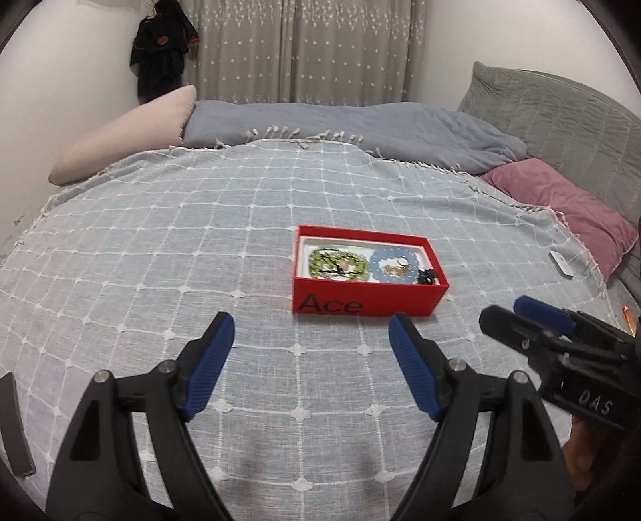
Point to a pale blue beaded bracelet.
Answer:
[396, 265]

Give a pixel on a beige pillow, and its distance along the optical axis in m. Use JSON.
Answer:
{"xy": [128, 140], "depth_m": 0.591}

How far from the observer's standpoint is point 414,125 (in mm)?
1016

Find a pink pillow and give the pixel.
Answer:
(561,204)

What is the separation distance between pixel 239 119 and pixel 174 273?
26.73 inches

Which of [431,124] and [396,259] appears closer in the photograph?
[396,259]

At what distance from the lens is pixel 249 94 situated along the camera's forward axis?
1863 millimetres

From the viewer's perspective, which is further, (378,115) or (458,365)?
(378,115)

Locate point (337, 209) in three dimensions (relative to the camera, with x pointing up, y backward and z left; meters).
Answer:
(0.082, -0.459, -0.050)

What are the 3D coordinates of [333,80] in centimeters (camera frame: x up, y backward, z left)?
(156.9, -184.8, -21.4)

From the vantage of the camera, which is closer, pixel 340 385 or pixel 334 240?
pixel 340 385

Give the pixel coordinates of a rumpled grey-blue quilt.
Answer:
[361, 124]

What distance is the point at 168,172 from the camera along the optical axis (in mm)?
556

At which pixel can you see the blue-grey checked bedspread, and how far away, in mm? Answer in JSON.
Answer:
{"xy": [200, 249], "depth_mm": 346}

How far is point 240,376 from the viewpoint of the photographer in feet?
0.691

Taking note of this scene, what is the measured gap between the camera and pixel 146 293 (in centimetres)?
27.2

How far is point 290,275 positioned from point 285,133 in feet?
1.856

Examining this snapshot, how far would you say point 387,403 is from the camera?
7.78 inches

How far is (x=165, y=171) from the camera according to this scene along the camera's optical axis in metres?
0.557

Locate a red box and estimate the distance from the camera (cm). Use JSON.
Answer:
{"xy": [367, 297], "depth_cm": 25.7}

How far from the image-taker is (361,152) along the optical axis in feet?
2.236

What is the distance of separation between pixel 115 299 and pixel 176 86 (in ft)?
7.569

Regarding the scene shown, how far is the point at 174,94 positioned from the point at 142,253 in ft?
2.715
